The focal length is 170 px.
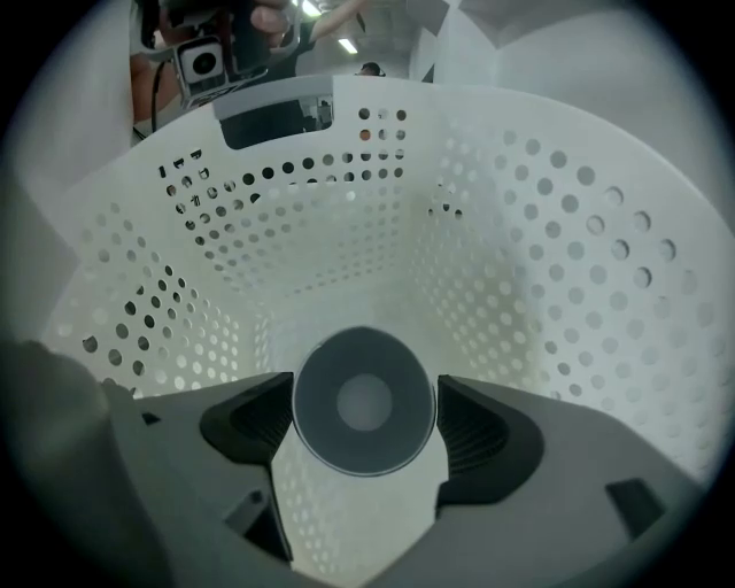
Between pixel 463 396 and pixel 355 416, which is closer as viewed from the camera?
pixel 463 396

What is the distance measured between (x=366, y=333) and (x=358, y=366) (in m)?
0.02

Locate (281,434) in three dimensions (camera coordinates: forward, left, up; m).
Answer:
(0.066, 0.043, -0.073)

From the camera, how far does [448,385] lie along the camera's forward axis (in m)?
0.07

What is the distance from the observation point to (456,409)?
0.06 metres

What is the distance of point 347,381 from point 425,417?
0.159 feet

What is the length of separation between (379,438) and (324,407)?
0.04 m

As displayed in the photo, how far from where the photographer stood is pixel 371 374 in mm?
97

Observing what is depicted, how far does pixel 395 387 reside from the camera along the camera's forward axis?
93 mm

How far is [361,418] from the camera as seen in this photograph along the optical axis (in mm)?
90

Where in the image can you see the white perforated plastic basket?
(552,229)

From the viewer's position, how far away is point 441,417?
73mm

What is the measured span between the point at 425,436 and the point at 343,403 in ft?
0.17

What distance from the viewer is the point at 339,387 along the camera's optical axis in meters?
0.10

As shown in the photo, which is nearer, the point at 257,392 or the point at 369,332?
the point at 257,392

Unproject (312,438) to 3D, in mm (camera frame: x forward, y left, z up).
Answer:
(66, 27, -72)

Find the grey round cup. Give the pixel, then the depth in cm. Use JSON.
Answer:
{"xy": [363, 395], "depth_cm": 9.4}

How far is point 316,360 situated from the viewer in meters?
0.09
